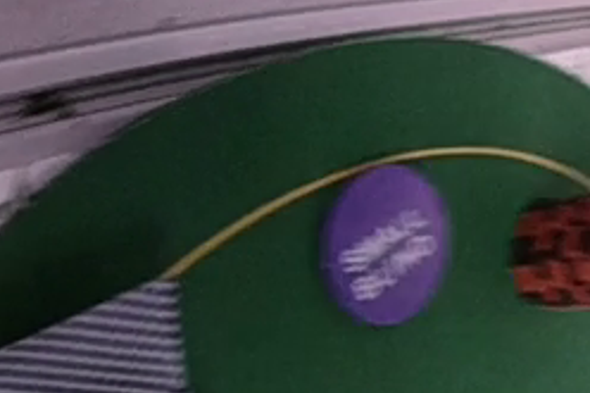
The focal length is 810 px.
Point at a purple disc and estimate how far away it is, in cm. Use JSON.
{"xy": [388, 222], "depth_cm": 23.5}
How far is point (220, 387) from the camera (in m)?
0.20
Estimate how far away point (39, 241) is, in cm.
17.1
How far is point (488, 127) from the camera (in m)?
0.27
